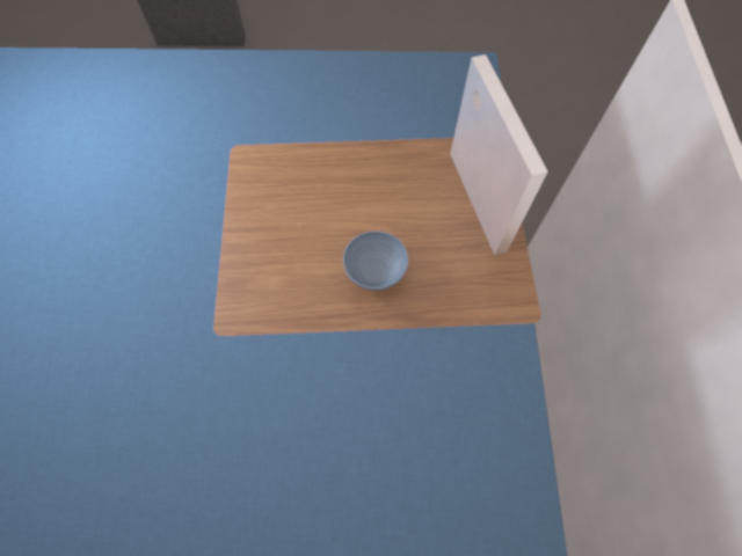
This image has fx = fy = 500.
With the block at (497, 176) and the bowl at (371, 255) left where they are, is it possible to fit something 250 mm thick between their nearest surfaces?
Nope.
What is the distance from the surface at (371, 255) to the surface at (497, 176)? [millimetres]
215 mm.
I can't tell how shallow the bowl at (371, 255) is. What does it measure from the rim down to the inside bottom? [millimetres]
35 mm.
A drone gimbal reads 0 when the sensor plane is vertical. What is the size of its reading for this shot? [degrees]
64°.
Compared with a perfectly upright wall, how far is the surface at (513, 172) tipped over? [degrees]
0°.
